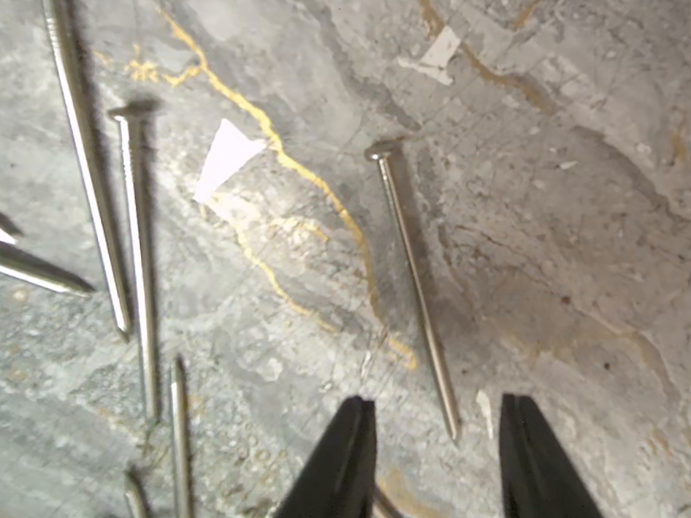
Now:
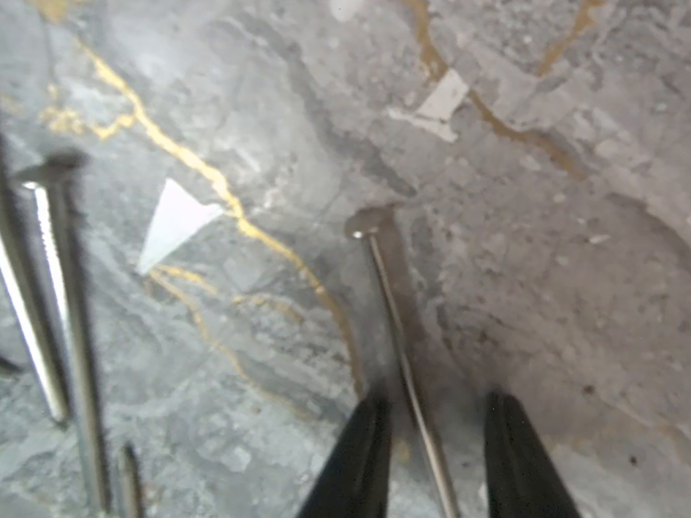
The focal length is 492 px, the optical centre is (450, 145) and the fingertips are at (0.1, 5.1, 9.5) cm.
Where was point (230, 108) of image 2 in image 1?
[274, 59]
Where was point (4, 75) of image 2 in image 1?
[100, 35]
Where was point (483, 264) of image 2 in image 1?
[475, 188]
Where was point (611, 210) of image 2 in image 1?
[576, 140]
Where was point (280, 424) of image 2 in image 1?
[308, 336]
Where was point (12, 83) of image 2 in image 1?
[105, 42]
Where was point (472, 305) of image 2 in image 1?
[467, 224]
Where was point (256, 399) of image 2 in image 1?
[288, 312]
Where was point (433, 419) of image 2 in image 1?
[436, 328]
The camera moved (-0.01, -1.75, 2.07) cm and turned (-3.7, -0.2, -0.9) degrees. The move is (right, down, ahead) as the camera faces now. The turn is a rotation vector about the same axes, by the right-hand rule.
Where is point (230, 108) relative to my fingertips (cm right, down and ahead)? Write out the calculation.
Match in image 1: (274, 59)
Lens distortion: small
Without the rotation = (274, 59) rotated by (3.7, 0.2, 0.9) degrees = (275, 23)
Parallax in y = 23 − 108 = -85 px
Pixels from centre = 23 − 145 = -122 px
Depth = (focal length × move down − pixels from centre × move ahead) ÷ parallax = (492 × (-1.75) − (-122) × 2.07) ÷ (-85) = (-861 − (-252.54)) ÷ (-85) = -608.46 ÷ (-85) = 7.2 cm
Right of the camera = (x − centre x) × depth ÷ focal length = (230 − 450) × 7.2 ÷ 492 = -3.2 cm
Down from the camera = (y − centre y) × depth ÷ focal length = (108 − 145) × 7.2 ÷ 492 = -0.5 cm
Offset = (right, down, depth) − fingertips = (-3.2, -0.5, 7.2) − (0.1, 5.1, 9.5) = (-3.3, -5.6, -2.3) cm
Between the fingers? no
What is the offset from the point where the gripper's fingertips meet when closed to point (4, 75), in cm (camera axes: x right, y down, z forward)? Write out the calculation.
Match in image 1: (100, 35)
Lens distortion: small
Without the rotation = (100, 35) rotated by (3.7, 0.2, 0.9) degrees = (99, -4)
Parallax in x = 99 − 4 = 95 px
Pixels from centre = 99 − 450 = -351 px
Depth = (focal length × move right − pixels from centre × move ahead) ÷ parallax = (492 × (-0.01) − (-351) × 2.07) ÷ 95 = (-4.92 − (-726.57)) ÷ 95 = 721.65 ÷ 95 = 7.6 cm
Right of the camera = (x − centre x) × depth ÷ focal length = (4 − 450) × 7.6 ÷ 492 = -6.9 cm
Down from the camera = (y − centre y) × depth ÷ focal length = (75 − 145) × 7.6 ÷ 492 = -1.1 cm
Offset = (right, down, depth) − fingertips = (-6.9, -1.1, 7.6) − (0.1, 5.1, 9.5) = (-7.0, -6.2, -1.9) cm
Between the fingers? no
